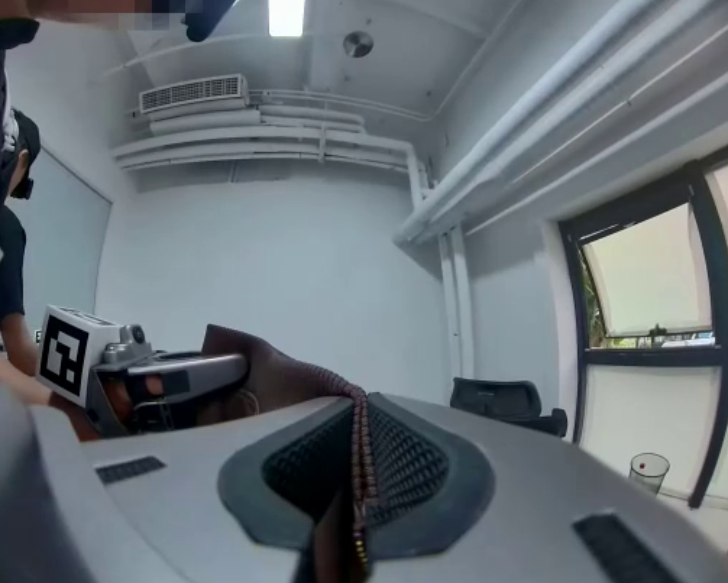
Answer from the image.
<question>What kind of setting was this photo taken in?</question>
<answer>It was taken indoors, in a room with pale walls and exposed white pipes.</answer>
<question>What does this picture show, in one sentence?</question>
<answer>A grey gripper holds a brown item with a zipper-like edge, while another gripper with a black-and-white marker is at the left.</answer>
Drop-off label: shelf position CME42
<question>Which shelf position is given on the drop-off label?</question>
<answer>The shelf position is CME42.</answer>
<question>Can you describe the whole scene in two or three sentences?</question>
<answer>In the foreground, a grey gripper with dark textured pads holds a brown item that has a toothed, zipper-like edge. A second gripper with a black-and-white marker is at the left, near a person in dark clothing. Behind them are a pale wall, pipes near the ceiling, a black chair and a dark-framed window.</answer>
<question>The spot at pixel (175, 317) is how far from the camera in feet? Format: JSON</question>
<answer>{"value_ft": 5.1}</answer>
